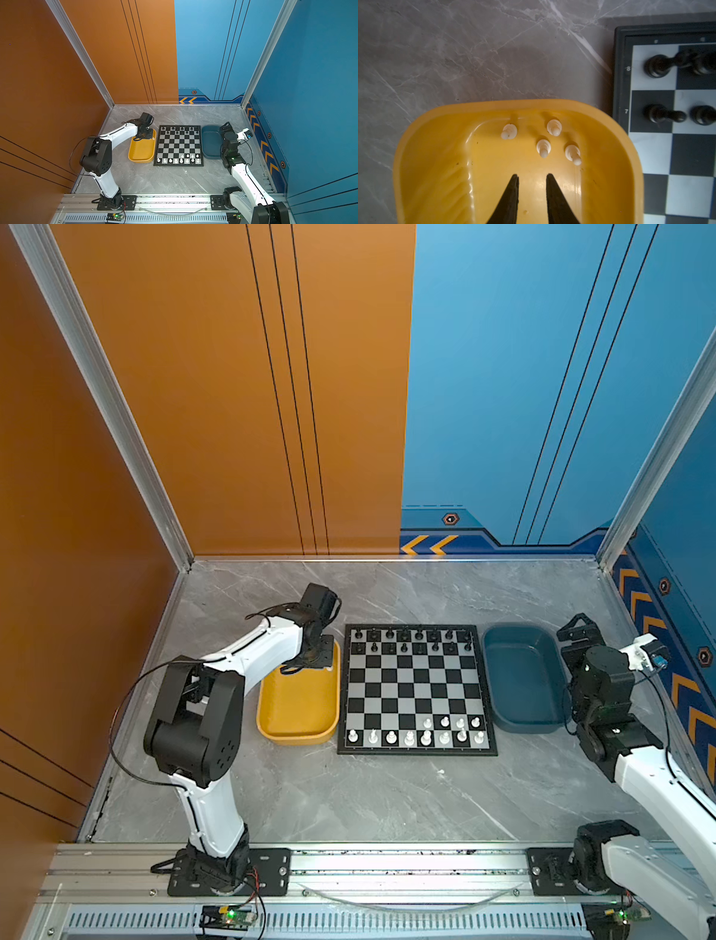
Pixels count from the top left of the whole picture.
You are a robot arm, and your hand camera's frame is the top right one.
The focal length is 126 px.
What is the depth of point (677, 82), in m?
0.107
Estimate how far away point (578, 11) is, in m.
0.130
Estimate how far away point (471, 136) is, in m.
0.147
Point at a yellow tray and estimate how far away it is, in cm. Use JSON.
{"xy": [435, 155], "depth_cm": 11.1}
